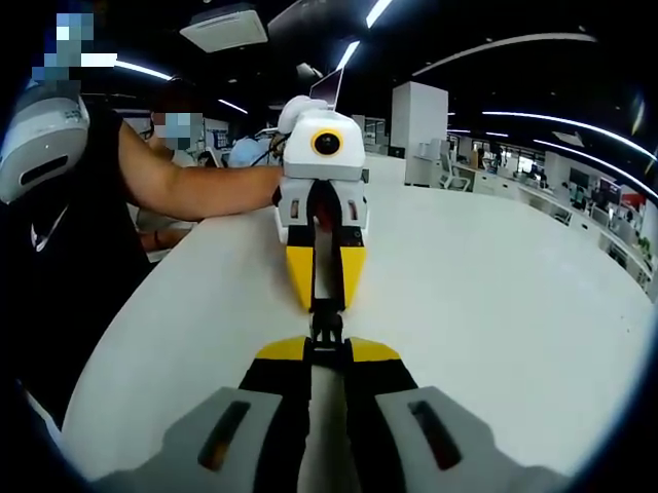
the buckle at x=327, y=324 ↔ point x=448, y=203 distance (inches)	19
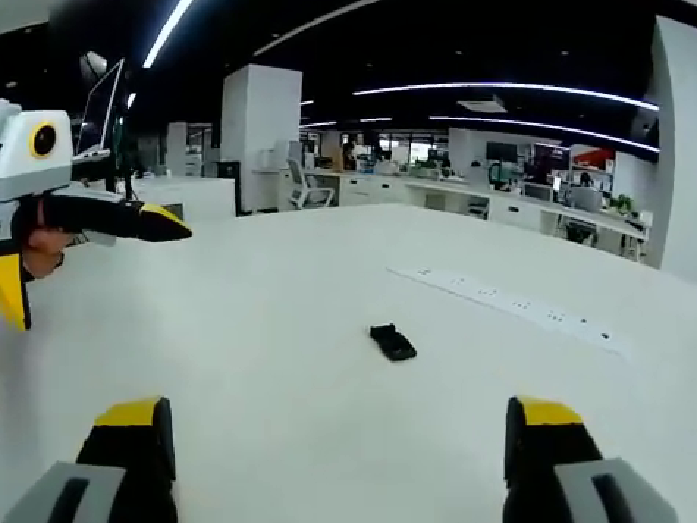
the tabletop at x=311, y=419 ↔ the buckle at x=391, y=343 distance (inches)	3
